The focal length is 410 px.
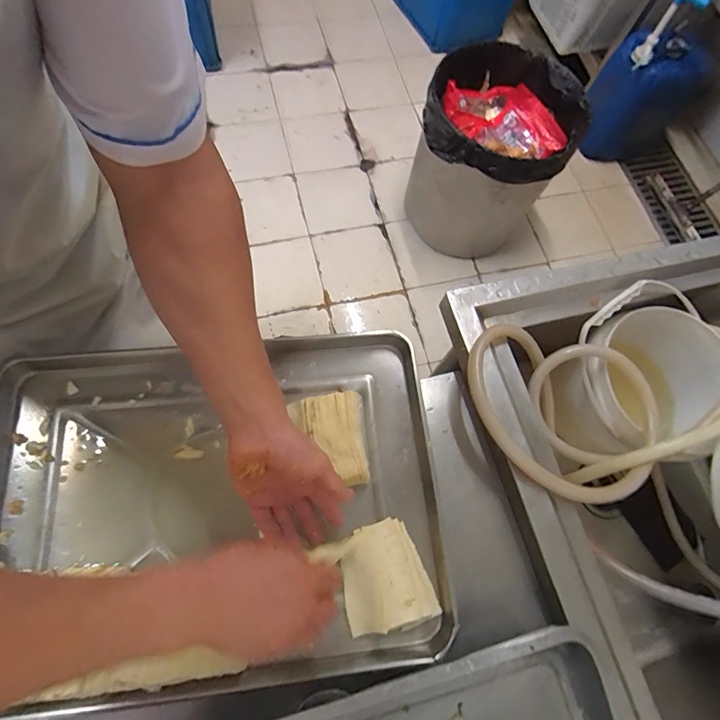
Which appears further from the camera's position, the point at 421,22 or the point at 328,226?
the point at 421,22

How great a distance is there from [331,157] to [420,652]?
5.490 feet

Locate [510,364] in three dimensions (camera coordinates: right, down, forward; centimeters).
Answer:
(23.1, 0.6, 62.4)

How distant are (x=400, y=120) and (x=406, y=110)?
0.186ft

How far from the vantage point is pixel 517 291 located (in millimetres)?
644

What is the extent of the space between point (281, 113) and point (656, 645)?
2.014 metres

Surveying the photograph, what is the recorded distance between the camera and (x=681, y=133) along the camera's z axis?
1.765m

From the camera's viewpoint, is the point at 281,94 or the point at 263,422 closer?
the point at 263,422

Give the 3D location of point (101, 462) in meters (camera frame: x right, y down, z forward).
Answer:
(-0.353, 0.140, 0.554)

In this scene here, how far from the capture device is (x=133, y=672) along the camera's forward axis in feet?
1.410

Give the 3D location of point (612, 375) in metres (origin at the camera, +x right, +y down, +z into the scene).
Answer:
(0.398, 0.024, 0.638)

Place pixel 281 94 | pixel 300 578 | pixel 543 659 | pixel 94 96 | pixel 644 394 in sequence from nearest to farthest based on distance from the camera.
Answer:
pixel 94 96 → pixel 300 578 → pixel 543 659 → pixel 644 394 → pixel 281 94

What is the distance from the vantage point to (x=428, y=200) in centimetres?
144.9

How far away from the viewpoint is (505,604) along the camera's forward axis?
0.524m

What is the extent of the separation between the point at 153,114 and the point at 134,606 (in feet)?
1.130

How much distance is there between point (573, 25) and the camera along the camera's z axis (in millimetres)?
1562

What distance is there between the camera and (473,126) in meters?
1.299

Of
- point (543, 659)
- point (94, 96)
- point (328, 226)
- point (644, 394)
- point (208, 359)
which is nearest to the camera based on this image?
point (94, 96)

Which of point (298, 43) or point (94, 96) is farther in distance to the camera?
point (298, 43)

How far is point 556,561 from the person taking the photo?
50.8cm

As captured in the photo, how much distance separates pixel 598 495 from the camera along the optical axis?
0.538m

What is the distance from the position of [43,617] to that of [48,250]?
34.3 centimetres

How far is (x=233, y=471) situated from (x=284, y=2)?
7.310 feet
